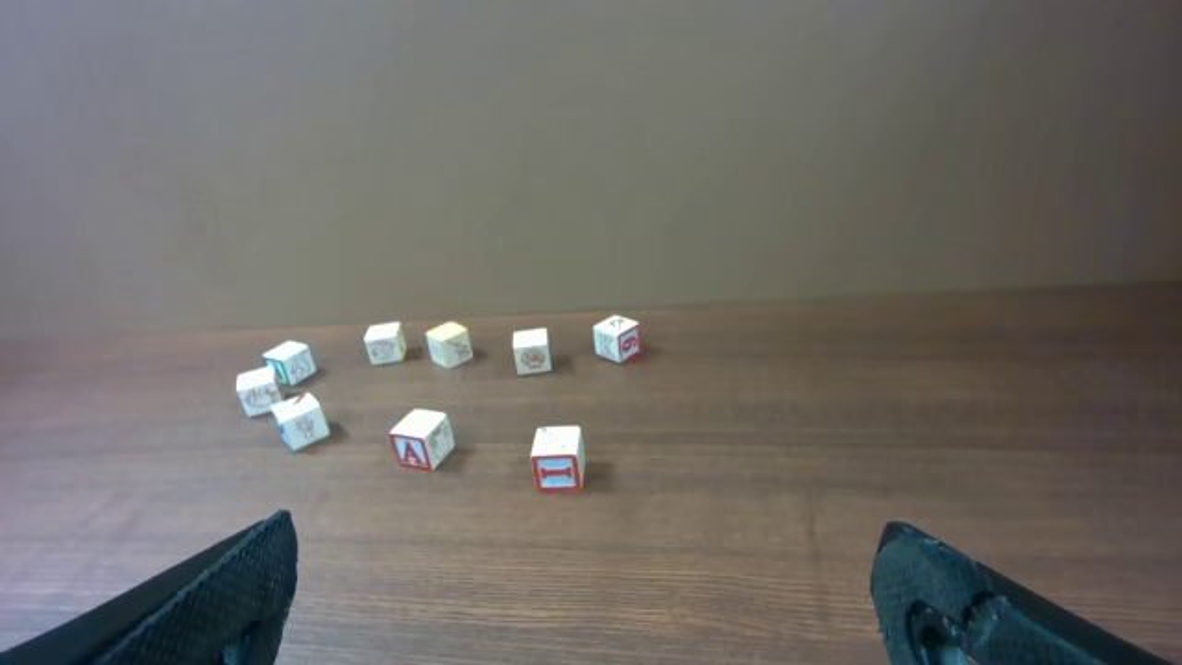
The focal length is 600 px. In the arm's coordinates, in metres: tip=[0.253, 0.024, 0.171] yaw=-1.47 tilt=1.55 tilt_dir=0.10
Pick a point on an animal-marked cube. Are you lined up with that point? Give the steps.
Animal-marked cube: pixel (420, 435)
Going straight down, the gripper lands: below the picture
Error right in the picture ≈ -0.129 m
Error up in the picture ≈ 0.265 m
Picture right, in the arm's axes = (cos(yaw), sin(yaw)) = (cos(-1.47), sin(-1.47)) = (0.101, -0.995)
Picture up, in the arm's axes = (-sin(yaw), cos(yaw)) = (0.995, 0.101)
Move = error right × picture right + error up × picture up = -0.129 × (0.101, -0.995) + 0.265 × (0.995, 0.101) = (0.251, 0.155) m
Goal = tip + move = (0.253, 0.024) + (0.251, 0.155) = (0.504, 0.179) m
Length of the move = √(0.251² + 0.155²) = 0.295 m
Lined up (within 0.02 m)? 0.295 ≥ 0.02, so no
